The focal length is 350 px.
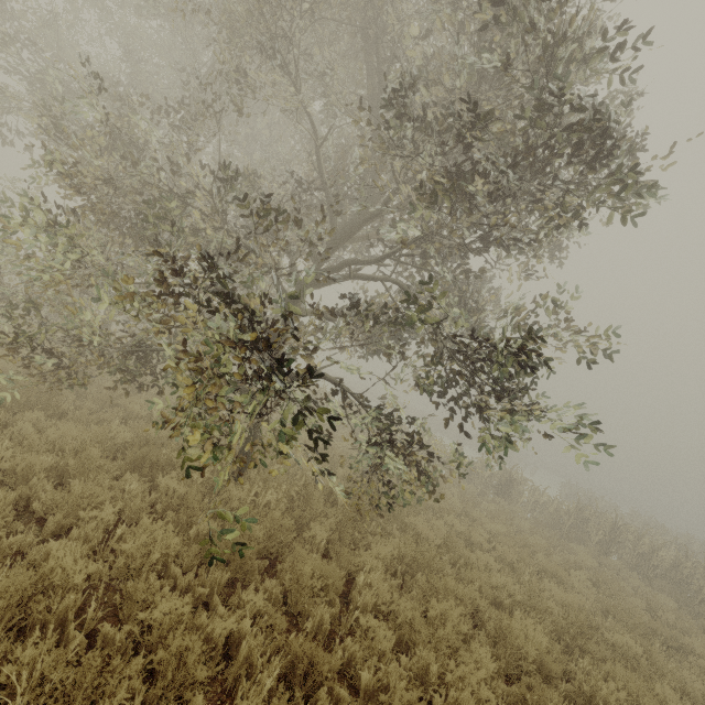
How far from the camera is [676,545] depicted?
50.8ft

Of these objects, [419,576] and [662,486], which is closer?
[419,576]

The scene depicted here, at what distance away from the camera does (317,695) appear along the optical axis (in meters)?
3.36

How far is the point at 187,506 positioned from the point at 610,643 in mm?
8122

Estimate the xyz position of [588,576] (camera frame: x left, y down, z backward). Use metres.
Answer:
(-6.91, 6.56, -10.31)

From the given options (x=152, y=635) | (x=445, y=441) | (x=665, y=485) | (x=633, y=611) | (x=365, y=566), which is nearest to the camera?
(x=152, y=635)

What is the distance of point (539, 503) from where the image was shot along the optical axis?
16547mm

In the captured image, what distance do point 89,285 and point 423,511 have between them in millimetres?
9323

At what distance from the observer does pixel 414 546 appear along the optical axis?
6477 millimetres

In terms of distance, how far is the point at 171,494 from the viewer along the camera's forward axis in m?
5.55

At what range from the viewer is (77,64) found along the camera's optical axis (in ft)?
35.3

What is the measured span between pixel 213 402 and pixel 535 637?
592cm

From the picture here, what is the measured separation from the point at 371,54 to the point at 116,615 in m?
9.44

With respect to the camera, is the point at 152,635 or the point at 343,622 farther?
the point at 343,622

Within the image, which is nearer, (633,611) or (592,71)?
(592,71)

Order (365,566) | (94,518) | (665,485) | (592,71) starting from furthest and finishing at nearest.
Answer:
(665,485)
(365,566)
(94,518)
(592,71)

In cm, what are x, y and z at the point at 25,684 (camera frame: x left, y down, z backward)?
(220, 223, -237)

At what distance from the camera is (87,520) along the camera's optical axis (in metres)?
4.42

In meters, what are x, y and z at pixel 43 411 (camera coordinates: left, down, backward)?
(5.85, 1.12, -6.68)

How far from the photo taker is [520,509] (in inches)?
581
